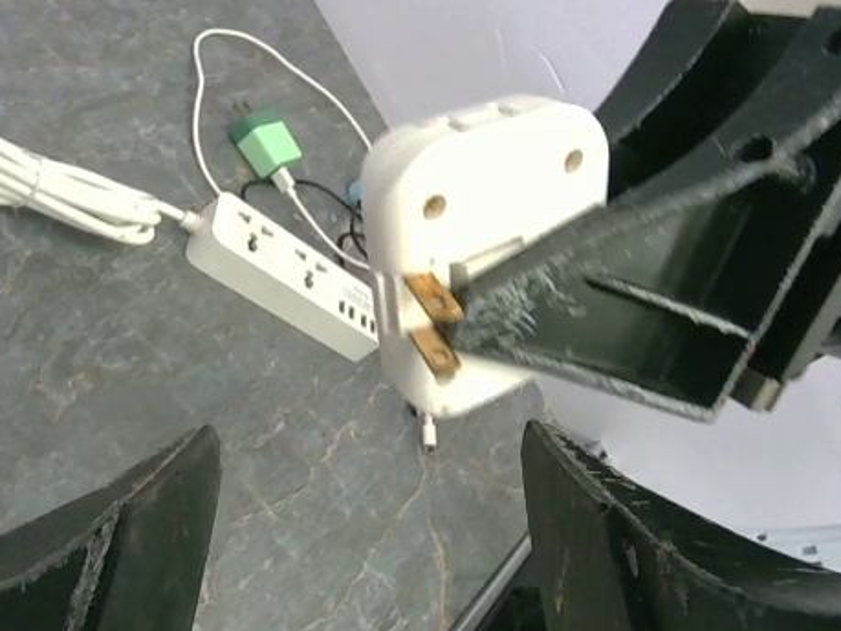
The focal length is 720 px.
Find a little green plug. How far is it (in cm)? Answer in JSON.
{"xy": [266, 140], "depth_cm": 55.3}
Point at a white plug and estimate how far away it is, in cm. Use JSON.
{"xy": [495, 224], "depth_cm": 14.7}
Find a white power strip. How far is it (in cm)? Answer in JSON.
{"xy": [284, 270], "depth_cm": 48.9}
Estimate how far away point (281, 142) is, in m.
0.56
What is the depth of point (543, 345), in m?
0.16
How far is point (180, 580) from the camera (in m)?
0.12
